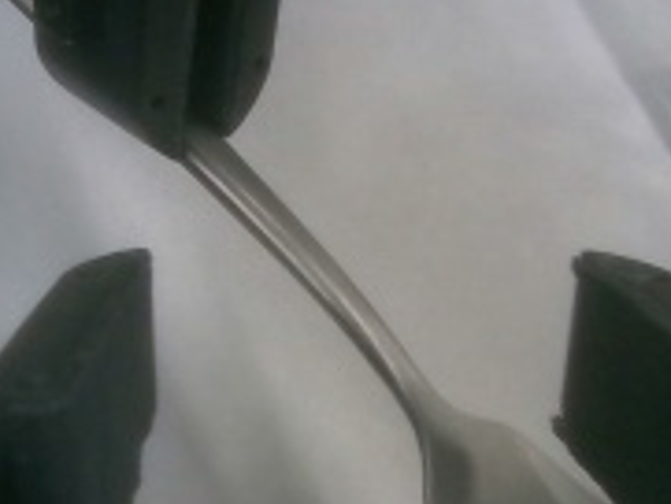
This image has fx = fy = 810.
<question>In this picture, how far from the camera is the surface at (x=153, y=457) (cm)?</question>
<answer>14.6 cm</answer>
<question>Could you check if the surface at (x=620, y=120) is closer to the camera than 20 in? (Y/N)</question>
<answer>Y</answer>
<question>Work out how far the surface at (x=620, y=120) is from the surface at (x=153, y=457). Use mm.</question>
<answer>156 mm</answer>
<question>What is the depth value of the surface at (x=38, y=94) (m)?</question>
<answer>0.174 m</answer>
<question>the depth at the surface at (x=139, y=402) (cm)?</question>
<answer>9.2 cm</answer>
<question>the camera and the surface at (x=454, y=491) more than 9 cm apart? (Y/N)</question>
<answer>Y</answer>
